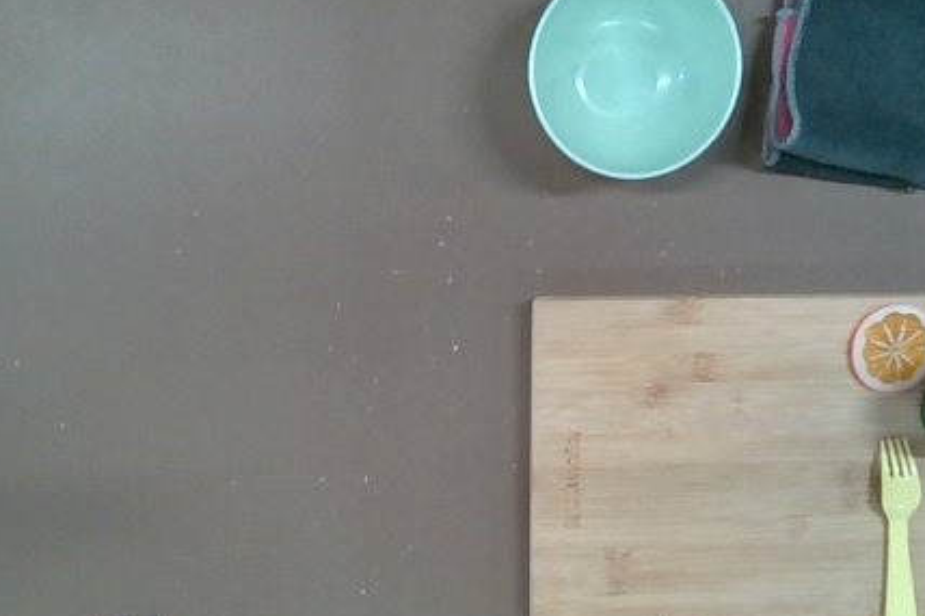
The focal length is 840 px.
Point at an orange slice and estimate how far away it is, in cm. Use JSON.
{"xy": [895, 338], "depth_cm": 53.1}
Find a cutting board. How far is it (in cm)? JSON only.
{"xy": [705, 429], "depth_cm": 54.5}
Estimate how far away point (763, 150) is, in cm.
51.7
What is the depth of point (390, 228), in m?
0.533
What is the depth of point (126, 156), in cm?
52.4
